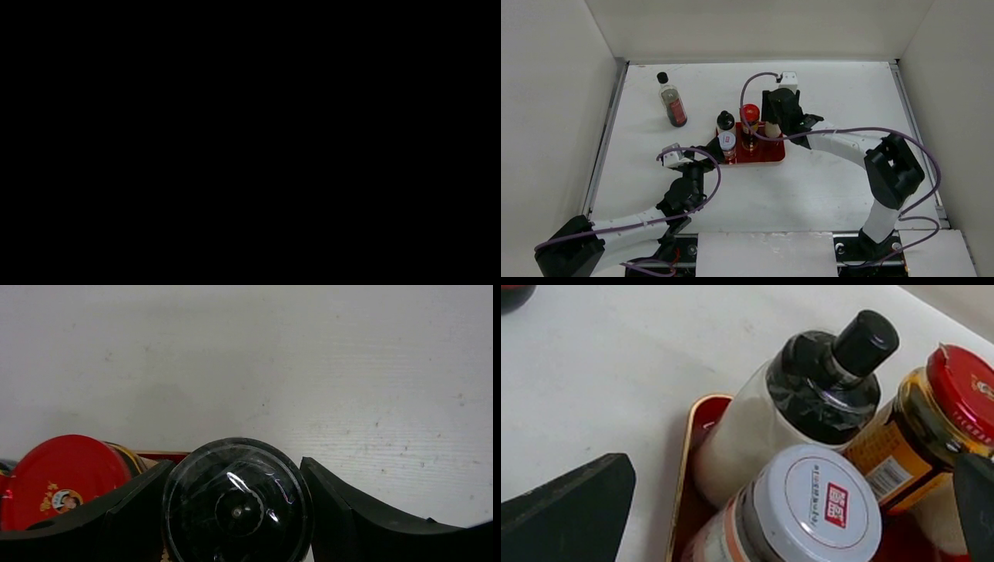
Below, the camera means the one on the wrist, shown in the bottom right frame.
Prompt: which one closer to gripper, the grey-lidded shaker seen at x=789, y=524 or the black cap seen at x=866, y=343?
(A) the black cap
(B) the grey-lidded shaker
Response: (B) the grey-lidded shaker

